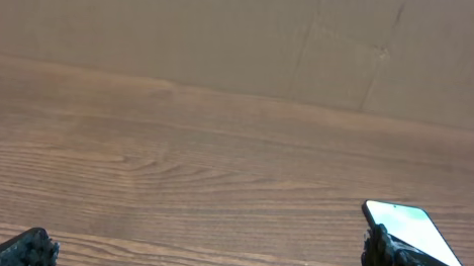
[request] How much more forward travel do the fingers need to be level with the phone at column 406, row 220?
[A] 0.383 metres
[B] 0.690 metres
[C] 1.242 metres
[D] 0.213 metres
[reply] D
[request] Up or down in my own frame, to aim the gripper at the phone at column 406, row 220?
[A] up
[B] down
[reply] B
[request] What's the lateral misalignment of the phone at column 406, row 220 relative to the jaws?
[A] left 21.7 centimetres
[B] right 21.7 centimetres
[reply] B
